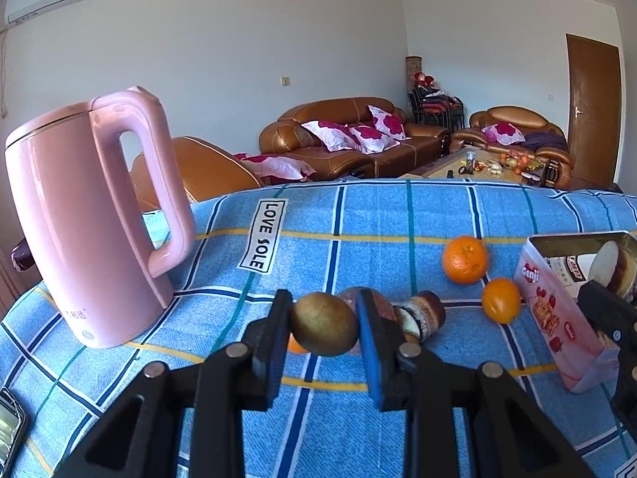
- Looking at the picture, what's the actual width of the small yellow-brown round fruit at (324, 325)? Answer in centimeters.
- Just about 2.7 cm.
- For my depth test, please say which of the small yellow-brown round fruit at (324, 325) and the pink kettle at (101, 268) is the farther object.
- It would be the pink kettle.
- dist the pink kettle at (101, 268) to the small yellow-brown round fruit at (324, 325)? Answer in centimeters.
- About 20.4 cm.
